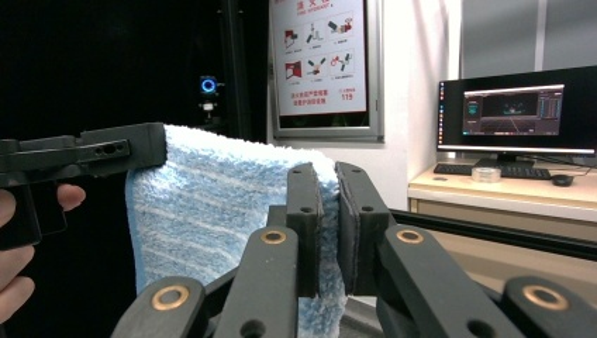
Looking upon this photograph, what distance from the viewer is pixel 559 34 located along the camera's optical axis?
1.35 metres

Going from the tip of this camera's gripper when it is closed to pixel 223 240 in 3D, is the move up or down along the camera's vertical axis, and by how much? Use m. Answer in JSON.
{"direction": "down", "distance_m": 0.026}

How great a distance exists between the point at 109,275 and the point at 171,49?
962 mm

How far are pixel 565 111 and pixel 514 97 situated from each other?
18.5 centimetres

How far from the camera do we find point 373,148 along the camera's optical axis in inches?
53.01

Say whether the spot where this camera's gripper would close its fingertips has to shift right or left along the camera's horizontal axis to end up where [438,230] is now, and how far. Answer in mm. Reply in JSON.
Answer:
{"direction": "right", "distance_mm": 426}

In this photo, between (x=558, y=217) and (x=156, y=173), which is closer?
(x=156, y=173)

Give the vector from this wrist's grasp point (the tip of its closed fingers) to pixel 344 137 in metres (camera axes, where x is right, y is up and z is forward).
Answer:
(0.208, 0.158, 1.300)

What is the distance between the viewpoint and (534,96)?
4.209 feet

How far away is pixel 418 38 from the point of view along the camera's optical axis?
1276 millimetres

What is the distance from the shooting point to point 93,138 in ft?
0.53

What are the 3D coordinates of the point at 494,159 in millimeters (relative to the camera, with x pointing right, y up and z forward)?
(987, 49, 1515)

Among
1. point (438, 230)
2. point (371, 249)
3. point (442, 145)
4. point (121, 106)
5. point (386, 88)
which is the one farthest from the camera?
point (442, 145)

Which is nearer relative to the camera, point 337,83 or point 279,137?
point 337,83

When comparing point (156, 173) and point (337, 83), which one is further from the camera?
point (337, 83)

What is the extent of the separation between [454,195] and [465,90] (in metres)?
0.59

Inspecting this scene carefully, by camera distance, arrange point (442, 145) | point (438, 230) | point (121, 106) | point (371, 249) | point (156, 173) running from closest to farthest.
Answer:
point (371, 249) → point (156, 173) → point (438, 230) → point (121, 106) → point (442, 145)

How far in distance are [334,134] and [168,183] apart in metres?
1.30

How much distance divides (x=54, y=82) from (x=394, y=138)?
124.3 cm

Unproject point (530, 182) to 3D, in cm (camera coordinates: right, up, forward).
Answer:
(89.9, -4.9, 116.9)

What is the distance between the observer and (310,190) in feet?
0.29

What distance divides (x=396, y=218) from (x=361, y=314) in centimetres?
69.8

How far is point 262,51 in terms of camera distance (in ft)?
4.55

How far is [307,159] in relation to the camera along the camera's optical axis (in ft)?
0.38

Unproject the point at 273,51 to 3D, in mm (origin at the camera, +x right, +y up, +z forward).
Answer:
(-121, 610, 1573)

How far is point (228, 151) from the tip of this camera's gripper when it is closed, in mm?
55

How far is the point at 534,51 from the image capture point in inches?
55.77
